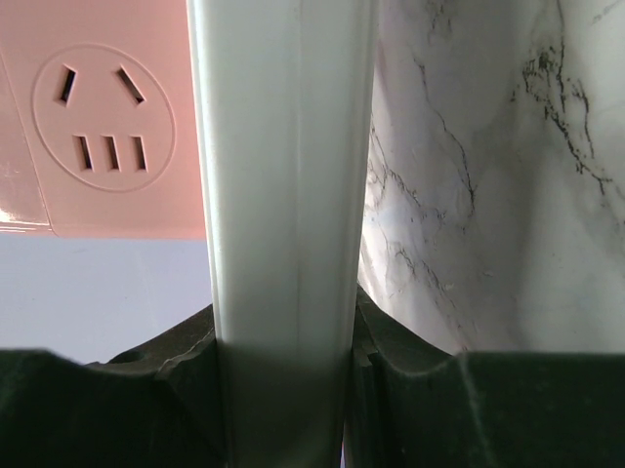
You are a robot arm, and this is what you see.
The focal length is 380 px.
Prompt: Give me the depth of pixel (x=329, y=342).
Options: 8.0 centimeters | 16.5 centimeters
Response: 8.0 centimeters

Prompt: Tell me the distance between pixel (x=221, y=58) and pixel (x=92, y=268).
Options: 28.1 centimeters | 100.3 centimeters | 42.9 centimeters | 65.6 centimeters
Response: 65.6 centimeters

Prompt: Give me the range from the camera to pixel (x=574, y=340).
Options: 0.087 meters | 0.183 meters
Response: 0.087 meters

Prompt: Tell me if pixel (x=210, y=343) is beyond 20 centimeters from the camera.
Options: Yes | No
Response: No

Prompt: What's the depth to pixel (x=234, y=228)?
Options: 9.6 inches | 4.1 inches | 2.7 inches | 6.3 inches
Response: 2.7 inches

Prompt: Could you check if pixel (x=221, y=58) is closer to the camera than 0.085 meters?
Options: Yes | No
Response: Yes

